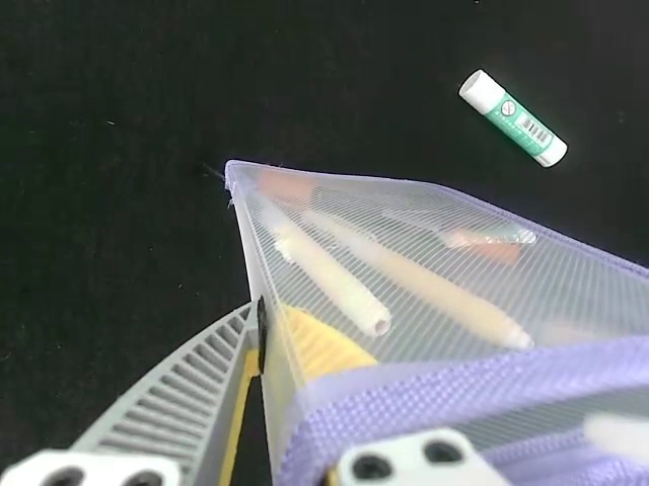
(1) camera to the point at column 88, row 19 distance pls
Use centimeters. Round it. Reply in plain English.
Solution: Measured from the camera, the point at column 88, row 19 is 32 cm away.
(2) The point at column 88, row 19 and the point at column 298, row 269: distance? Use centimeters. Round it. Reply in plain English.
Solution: Taking depth into account, the point at column 88, row 19 and the point at column 298, row 269 are 25 cm apart.
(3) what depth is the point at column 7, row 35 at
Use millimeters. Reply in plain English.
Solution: The z-distance from the camera to the point at column 7, row 35 is 305 mm.
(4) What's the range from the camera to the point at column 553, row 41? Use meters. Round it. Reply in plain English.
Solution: The camera sees the point at column 553, row 41 at a depth of 0.40 m.
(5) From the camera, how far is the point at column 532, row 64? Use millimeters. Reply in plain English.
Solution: From where the picture was taken, the point at column 532, row 64 is about 391 mm away.
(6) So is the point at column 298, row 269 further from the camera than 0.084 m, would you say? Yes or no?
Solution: Yes.
